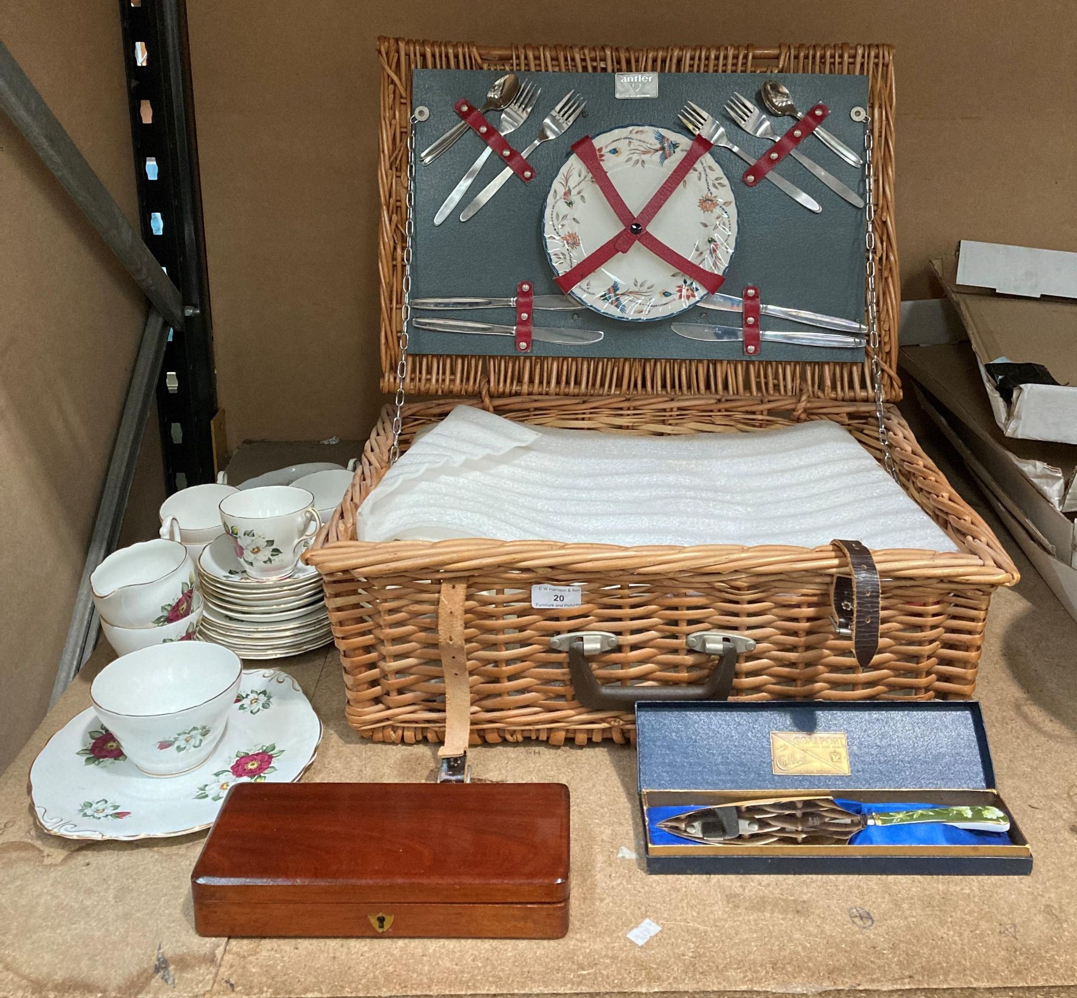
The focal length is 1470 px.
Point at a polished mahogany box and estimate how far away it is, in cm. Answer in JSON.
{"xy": [385, 863], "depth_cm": 103.3}
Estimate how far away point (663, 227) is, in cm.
143.8
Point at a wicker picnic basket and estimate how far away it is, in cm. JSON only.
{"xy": [640, 578], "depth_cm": 112.0}
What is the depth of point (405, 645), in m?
1.152
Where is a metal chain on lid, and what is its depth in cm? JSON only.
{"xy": [874, 298], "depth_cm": 143.7}
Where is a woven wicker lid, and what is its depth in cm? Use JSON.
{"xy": [633, 370], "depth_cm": 148.3}
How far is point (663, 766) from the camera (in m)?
1.122
